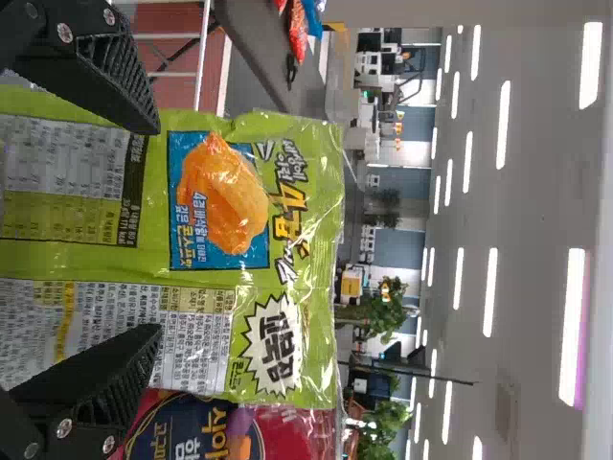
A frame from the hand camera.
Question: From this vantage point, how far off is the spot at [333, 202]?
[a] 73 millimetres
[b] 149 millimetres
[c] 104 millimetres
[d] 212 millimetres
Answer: d

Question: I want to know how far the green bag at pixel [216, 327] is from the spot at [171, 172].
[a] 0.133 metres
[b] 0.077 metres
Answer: b

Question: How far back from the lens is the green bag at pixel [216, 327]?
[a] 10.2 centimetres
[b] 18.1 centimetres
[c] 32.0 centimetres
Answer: b

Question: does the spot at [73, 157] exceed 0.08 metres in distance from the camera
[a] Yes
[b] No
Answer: a

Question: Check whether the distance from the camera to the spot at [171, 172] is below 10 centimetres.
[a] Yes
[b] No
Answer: b

